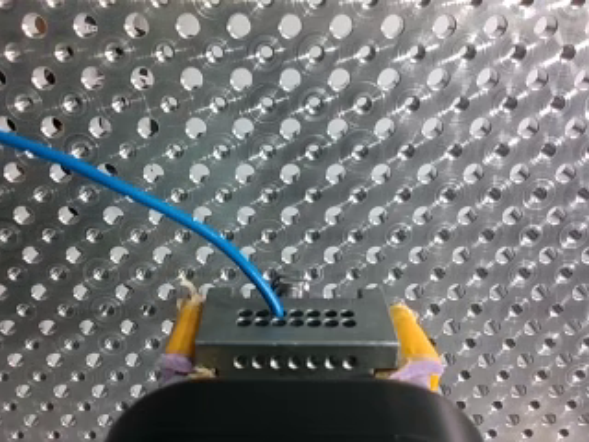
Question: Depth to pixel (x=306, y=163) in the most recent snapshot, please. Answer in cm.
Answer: 23.8 cm

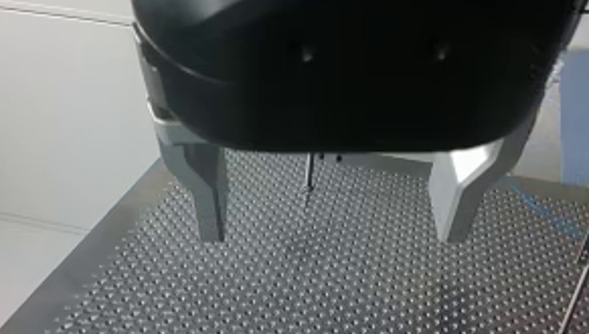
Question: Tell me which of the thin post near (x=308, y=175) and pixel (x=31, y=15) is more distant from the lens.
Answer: pixel (x=31, y=15)

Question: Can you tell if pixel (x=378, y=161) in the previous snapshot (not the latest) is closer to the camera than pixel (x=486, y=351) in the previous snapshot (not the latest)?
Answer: yes

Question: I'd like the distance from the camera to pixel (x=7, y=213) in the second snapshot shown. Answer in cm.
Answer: 197.3 cm

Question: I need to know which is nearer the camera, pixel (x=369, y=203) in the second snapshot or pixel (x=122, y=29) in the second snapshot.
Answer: pixel (x=369, y=203) in the second snapshot

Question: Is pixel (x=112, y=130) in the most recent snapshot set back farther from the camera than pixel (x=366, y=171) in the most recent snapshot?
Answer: yes

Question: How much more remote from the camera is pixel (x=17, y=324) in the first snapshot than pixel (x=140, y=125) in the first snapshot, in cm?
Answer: 3.4 cm

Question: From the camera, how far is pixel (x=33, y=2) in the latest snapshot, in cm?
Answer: 161.9 cm

